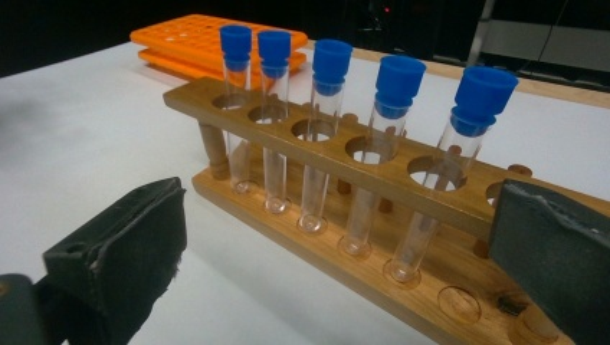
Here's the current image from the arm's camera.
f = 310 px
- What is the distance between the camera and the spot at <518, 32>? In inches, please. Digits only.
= 55
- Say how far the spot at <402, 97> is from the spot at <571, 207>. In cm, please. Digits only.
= 6
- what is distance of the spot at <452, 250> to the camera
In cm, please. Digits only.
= 18
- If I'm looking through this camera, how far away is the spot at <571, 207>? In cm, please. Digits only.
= 7
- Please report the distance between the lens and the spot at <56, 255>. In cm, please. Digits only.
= 5
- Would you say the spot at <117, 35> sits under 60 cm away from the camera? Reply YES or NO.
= NO
